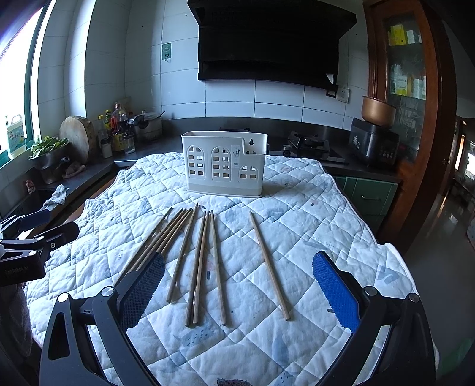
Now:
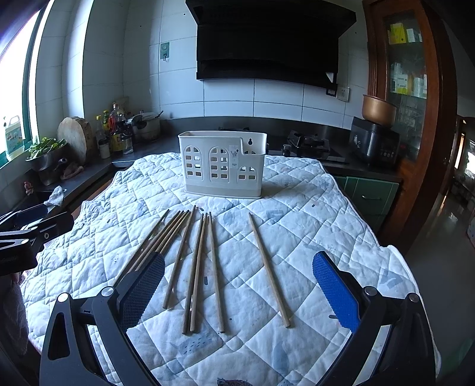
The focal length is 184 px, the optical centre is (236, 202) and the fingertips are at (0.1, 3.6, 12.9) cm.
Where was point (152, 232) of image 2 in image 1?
[155, 229]
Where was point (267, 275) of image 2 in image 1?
[268, 270]
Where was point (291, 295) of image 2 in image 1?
[290, 289]
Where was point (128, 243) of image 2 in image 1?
[132, 239]
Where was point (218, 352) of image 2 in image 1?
[220, 344]
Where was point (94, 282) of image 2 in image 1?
[98, 278]
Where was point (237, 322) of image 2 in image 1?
[239, 315]
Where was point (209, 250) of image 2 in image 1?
[211, 246]
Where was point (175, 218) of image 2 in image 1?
[178, 215]
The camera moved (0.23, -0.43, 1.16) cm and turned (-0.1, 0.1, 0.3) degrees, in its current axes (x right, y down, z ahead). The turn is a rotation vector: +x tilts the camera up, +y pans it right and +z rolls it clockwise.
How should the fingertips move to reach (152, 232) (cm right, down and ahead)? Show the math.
In image 1: (155, 229)
Lens distortion: small
With the camera's turn undone = (155, 229) rotated by (0.1, -0.1, -0.3) degrees = (155, 229)
Shift in x = 155 - 152 = 3 px, too small to triangulate
Depth by eye ≈ 31.5 cm
Right of the camera ≈ -15.9 cm
Down from the camera ≈ 5.7 cm
Offset = (right, down, depth) - fingertips = (-15.9, 5.7, 31.5) - (0.1, 3.6, 12.9) = (-16.0, 2.1, 18.6) cm
Is that point where the fingertips would close? no
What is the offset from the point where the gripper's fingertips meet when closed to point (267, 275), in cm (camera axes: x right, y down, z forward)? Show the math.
In image 1: (268, 270)
Lens distortion: small
With the camera's turn undone = (268, 270) rotated by (0.1, -0.1, -0.3) degrees = (268, 269)
Shift in y = 269 - 275 = -6 px, too small to triangulate
Depth by eye ≈ 25.0 cm
Right of the camera ≈ 4.6 cm
Down from the camera ≈ 10.7 cm
Offset = (right, down, depth) - fingertips = (4.6, 10.7, 25.0) - (0.1, 3.6, 12.9) = (4.5, 7.1, 12.1) cm
Is that point where the fingertips would close? no
